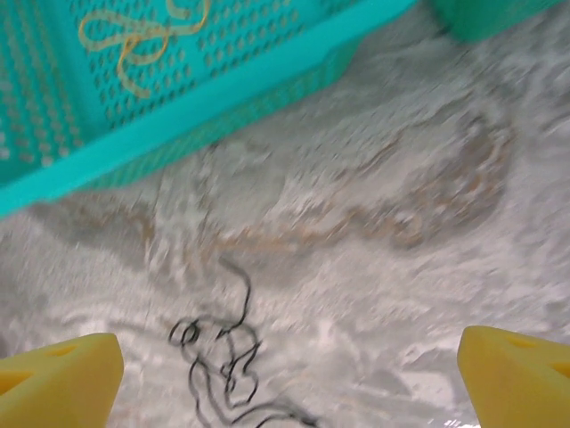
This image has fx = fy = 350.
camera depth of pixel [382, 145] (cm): 23
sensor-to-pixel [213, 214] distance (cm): 25
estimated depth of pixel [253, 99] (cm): 14
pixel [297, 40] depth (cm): 14
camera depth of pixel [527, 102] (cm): 22
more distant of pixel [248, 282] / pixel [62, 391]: pixel [248, 282]
